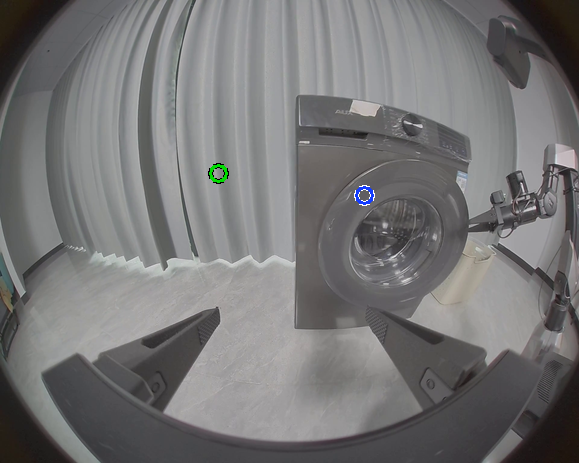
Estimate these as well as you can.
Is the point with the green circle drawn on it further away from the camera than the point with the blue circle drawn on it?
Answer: Yes
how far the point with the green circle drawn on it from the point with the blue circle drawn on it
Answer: 81 cm
